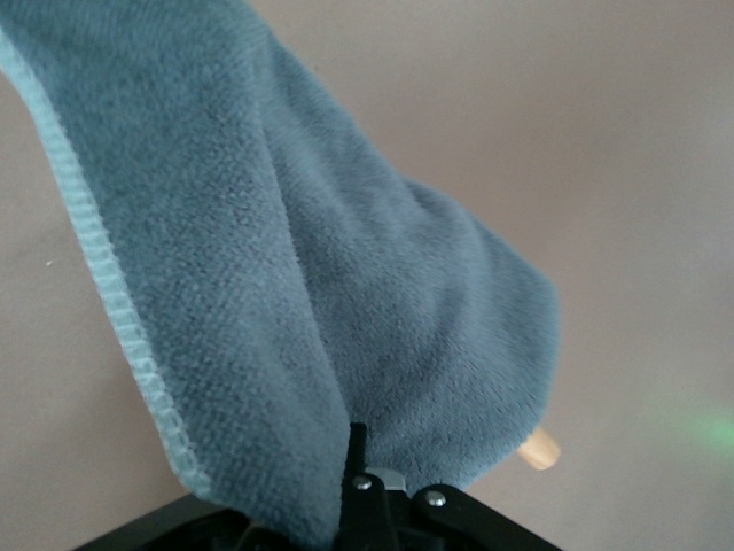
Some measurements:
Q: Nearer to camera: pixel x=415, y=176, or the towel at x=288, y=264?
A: The towel at x=288, y=264.
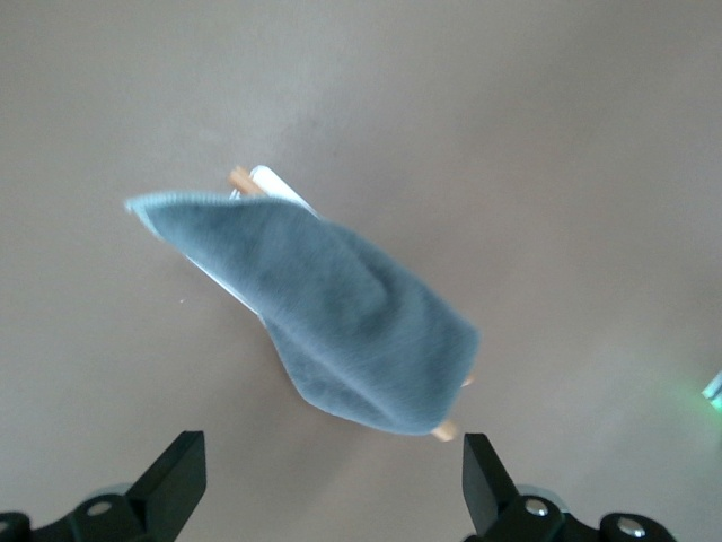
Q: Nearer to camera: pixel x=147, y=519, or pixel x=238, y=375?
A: Pixel x=147, y=519.
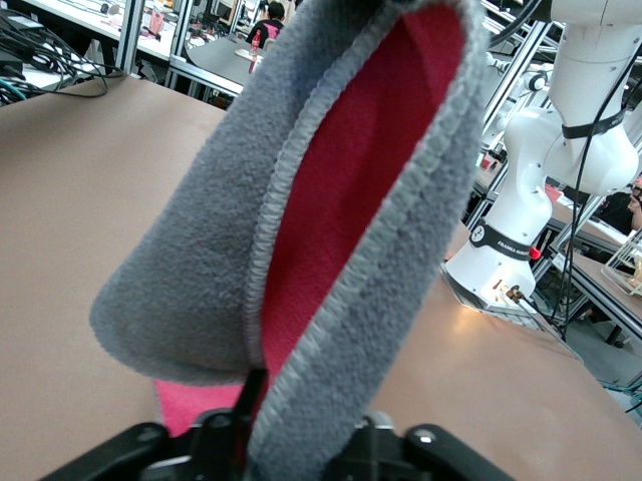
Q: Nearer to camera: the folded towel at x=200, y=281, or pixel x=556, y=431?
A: The folded towel at x=200, y=281.
